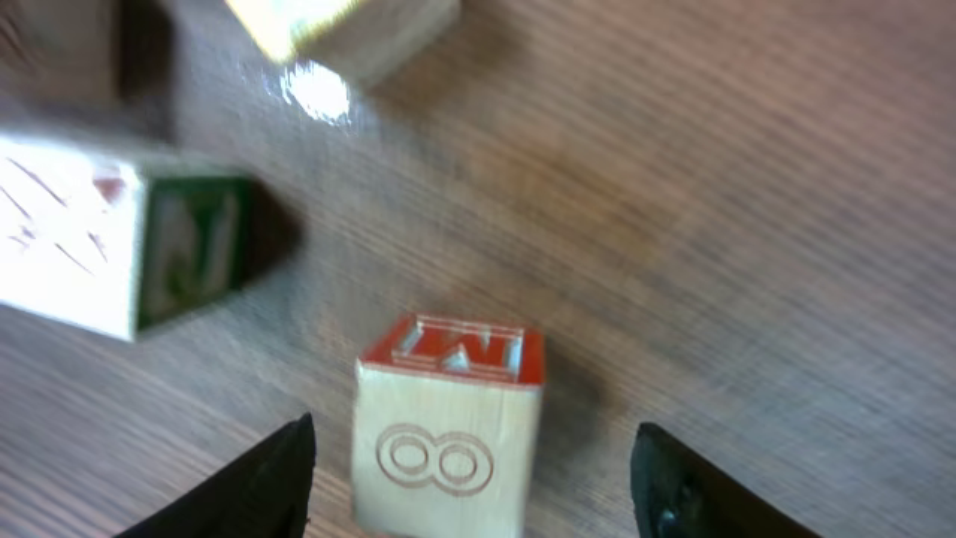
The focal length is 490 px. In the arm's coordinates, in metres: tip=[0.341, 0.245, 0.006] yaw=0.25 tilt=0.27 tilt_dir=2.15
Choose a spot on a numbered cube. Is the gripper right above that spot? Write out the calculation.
Numbered cube: at (450, 374)
Spot straight below the gripper: (472, 445)
Offset right in the image ≈ -0.002 m
Offset up in the image ≈ 0.020 m
Image right, in the arm's axes = (cos(yaw), sin(yaw)) = (cos(0.25), sin(0.25)) = (0.969, 0.247)
Image up, in the arm's axes = (-sin(yaw), cos(yaw)) = (-0.247, 0.969)
Move = offset right · image right + offset up · image up = -0.002 · (0.969, 0.247) + 0.020 · (-0.247, 0.969) = (-0.007, 0.019) m
Goal = tip + move = (0.341, 0.245) + (-0.007, 0.019) = (0.334, 0.264) m
Length of the move = √((-0.007)² + 0.019²) = 0.02025 m
Lined up (within 0.02 m)? 0.02025 ≥ 0.02, so no
